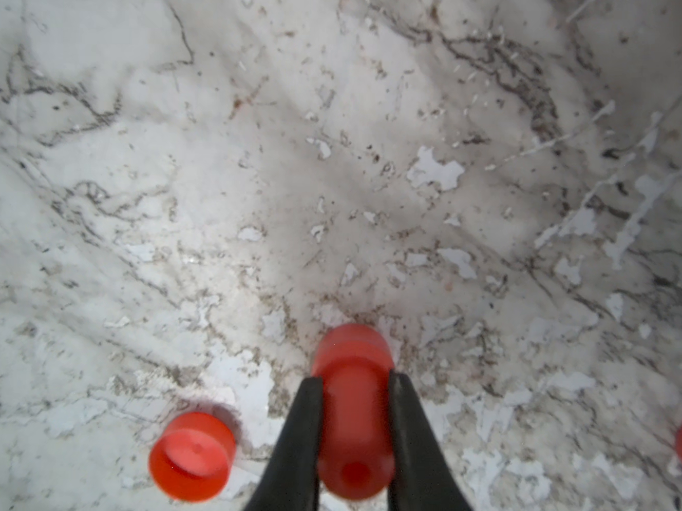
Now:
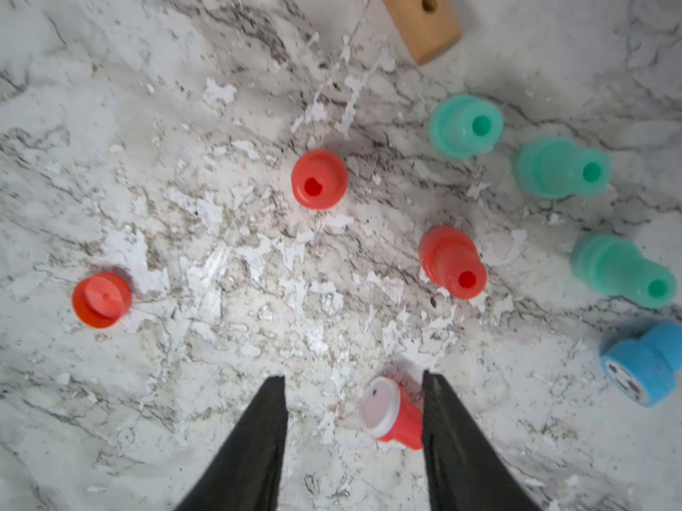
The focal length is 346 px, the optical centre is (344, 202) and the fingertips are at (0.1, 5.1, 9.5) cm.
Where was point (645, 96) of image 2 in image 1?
out of view
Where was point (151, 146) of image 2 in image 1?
[308, 239]
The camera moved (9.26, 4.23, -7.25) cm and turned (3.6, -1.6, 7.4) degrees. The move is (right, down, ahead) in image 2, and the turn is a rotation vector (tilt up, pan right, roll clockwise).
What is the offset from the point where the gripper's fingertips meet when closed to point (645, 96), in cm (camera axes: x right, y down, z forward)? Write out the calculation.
Match in image 1: out of view, so can't triangulate
Depth ≈ 16.7 cm
Right of the camera ≈ 14.6 cm
Down from the camera ≈ -4.8 cm
Offset = (right, down, depth) − fingertips = (14.6, -4.8, 16.7) − (0.1, 5.1, 9.5) = (14.5, -9.9, 7.2) cm
Would closing now pinch that exact spot? no
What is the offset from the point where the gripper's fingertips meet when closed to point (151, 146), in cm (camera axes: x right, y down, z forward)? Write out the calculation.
Match in image 1: (308, 239)
Lens distortion: small
Without the rotation = (308, 239) rotated by (-3.6, 1.6, -7.4) degrees = (324, 265)
Shift in x = 324 − 151 = 173 px
Pixels from centre = 324 − 344 = -20 px
Depth = (focal length × move right − pixels from centre × move ahead) / shift = (346 × 9.26 − (-20) × (-7.25)) / 173 = (3203.96 − 145) / 173 = 3058.96 / 173 = 17.7 cm
Right of the camera ≈ -10.0 cm
Down from the camera ≈ -2.6 cm
Offset = (right, down, depth) − fingertips = (-10.0, -2.6, 17.7) − (0.1, 5.1, 9.5) = (-10.1, -7.7, 8.2) cm
Would closing now pinch that exact spot? no
